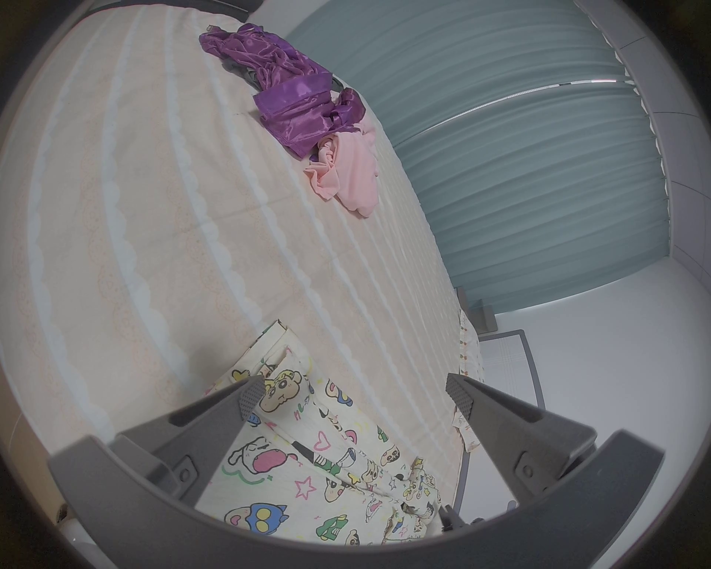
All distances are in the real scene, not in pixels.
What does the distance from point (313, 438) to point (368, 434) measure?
117mm

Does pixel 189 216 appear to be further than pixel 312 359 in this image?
No

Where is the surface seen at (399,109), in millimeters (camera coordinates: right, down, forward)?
(324, -1260, 1061)

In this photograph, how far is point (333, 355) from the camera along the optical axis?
0.234 m

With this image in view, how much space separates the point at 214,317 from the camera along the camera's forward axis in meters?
0.137

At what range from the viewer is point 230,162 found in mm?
176

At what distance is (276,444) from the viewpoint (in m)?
0.128

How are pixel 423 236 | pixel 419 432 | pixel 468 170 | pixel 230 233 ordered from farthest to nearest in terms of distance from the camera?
pixel 468 170 → pixel 423 236 → pixel 419 432 → pixel 230 233

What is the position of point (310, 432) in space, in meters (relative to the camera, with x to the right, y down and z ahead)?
(-0.043, 0.144, 0.156)

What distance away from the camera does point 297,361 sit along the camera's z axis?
0.555 ft

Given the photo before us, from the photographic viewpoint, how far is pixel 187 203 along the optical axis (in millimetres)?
133

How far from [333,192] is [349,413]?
334mm

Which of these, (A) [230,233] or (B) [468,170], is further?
(B) [468,170]

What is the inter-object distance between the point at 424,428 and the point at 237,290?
51.0 cm

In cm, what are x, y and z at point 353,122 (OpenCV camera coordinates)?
(-0.2, -32.8, 31.8)

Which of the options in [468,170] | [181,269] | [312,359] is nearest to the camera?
[181,269]

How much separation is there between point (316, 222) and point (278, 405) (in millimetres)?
236

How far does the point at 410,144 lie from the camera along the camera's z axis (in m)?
1.174

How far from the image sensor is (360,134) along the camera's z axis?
312 mm

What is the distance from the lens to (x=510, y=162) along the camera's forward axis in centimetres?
94.9

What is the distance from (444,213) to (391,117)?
83.4cm

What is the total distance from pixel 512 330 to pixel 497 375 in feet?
1.566

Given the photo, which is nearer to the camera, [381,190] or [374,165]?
[374,165]
